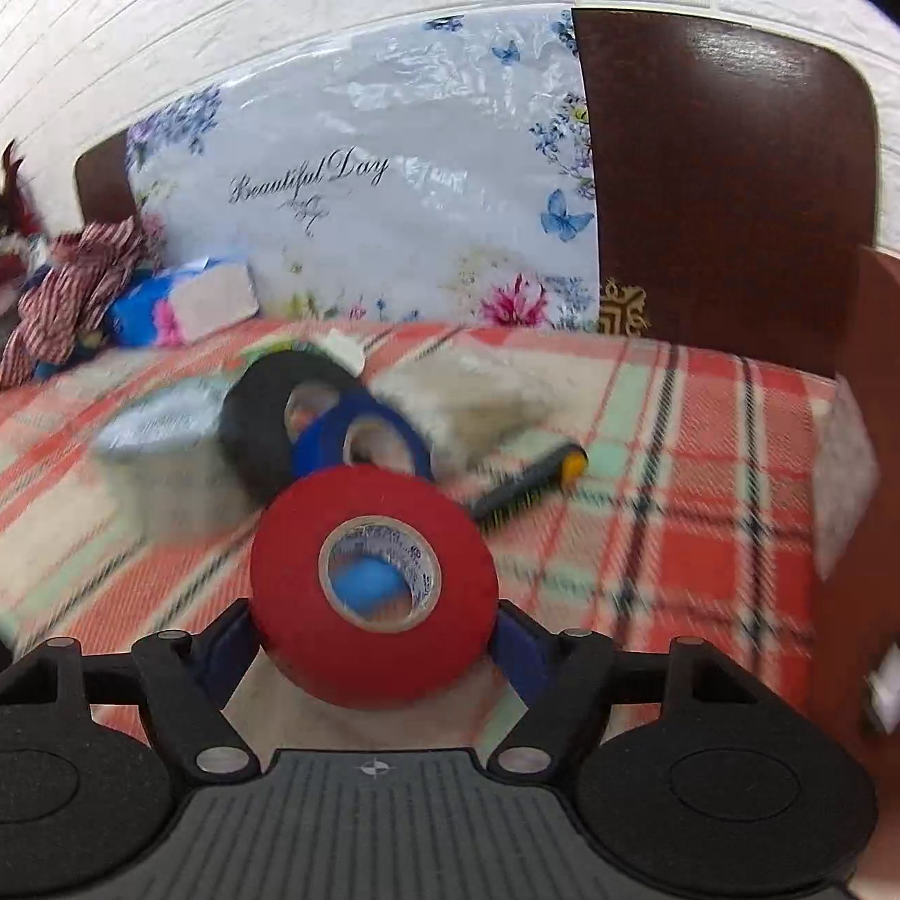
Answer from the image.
Question: width of the red tape roll near (348, 511)? Use a full sentence.
Answer: The true width of the red tape roll near (348, 511) is 0.062 m.

Question: What depth would a depth sensor at the camera report for the black tape roll near (259, 410)? Use a full sentence.
Answer: The black tape roll near (259, 410) lies at roughly 0.193 m from the camera.

Question: Which of these is closer to the viewer: the blue tape roll near (356, 414) or the red tape roll near (348, 511)? Use a full sentence.
Answer: Looking at the blue tape roll near (356, 414) and the red tape roll near (348, 511), what sits nearer the lens is the red tape roll.

Question: I'd like to know the distance between the red tape roll near (348, 511) and the black tape roll near (259, 410). Use a full sentence.
Answer: Measured in 3D, the distance from the red tape roll near (348, 511) to the black tape roll near (259, 410) is 0.081 m.

